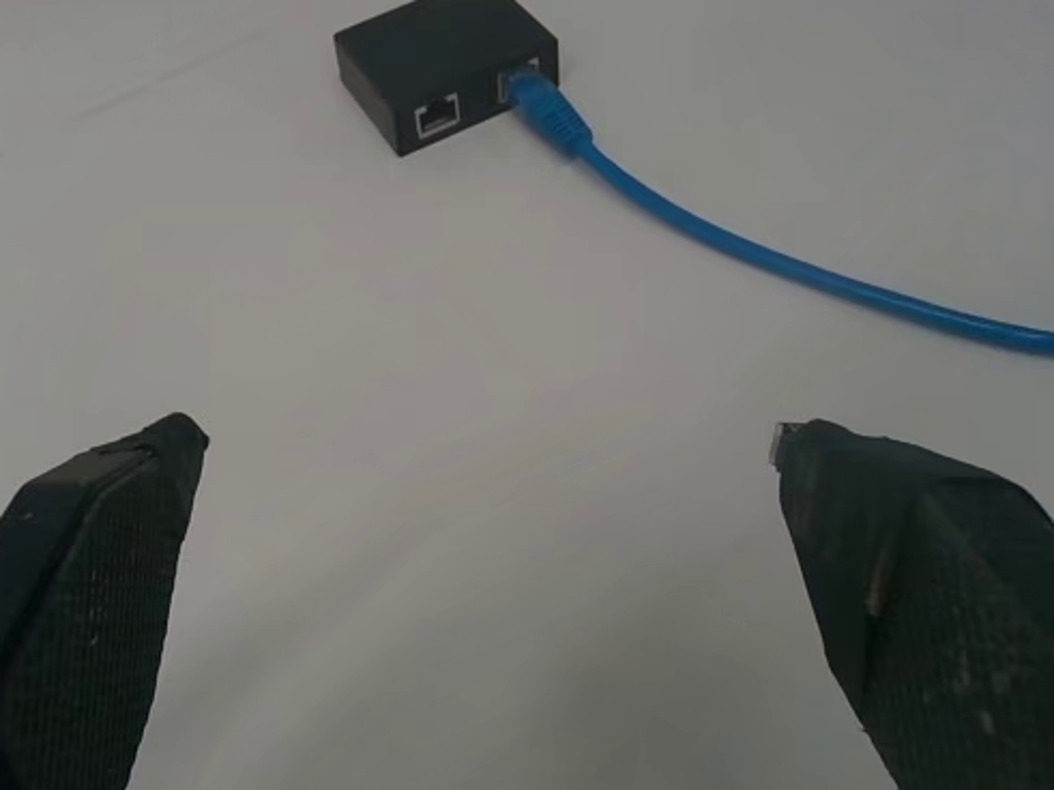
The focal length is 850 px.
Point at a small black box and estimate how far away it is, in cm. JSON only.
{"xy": [428, 63], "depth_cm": 24.3}
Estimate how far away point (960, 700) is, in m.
0.066
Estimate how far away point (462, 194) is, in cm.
23.5
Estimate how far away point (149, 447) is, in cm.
9.1
